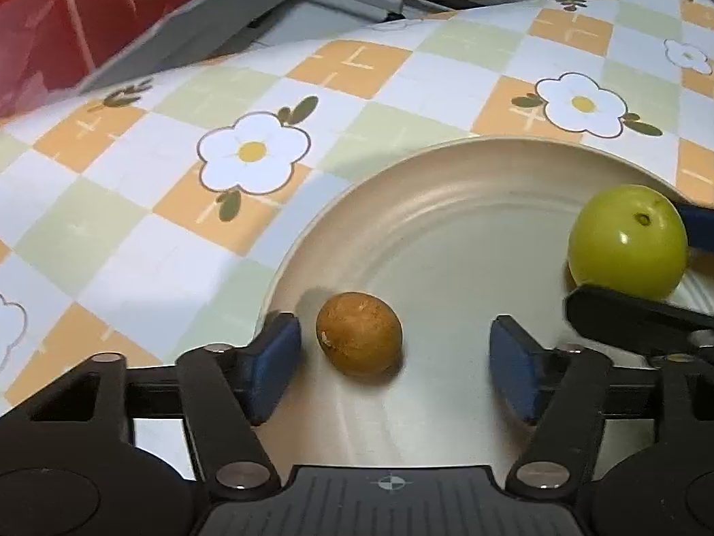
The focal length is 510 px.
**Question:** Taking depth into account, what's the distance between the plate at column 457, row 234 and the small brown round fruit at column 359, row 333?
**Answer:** Estimated: 6.8 centimeters.

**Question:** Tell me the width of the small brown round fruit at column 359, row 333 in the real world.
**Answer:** 2.8 centimeters wide.

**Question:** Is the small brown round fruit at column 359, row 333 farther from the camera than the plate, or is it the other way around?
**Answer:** Farther: the plate

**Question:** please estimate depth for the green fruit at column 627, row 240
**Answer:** The camera is 16.3 centimeters from the green fruit at column 627, row 240.

